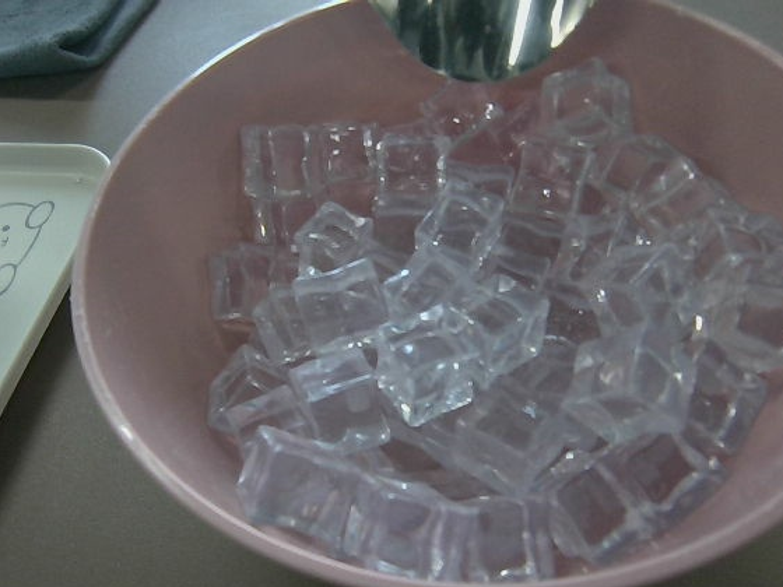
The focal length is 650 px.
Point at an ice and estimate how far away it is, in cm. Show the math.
Location: (336, 390)
Edge pixels: (325, 355), (353, 450)
Span in pixels = √((353 − 325)² + (450 − 355)²) = 99 px
Physical span ≈ 2.8 cm
Distance from the camera = focal length × physical span ÷ span in pixels = 650 × 2.8 ÷ 99 = 18.4 cm
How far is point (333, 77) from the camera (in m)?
0.230
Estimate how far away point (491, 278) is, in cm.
19.6
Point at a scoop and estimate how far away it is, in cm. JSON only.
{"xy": [473, 41], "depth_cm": 21.3}
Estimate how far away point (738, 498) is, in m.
0.143
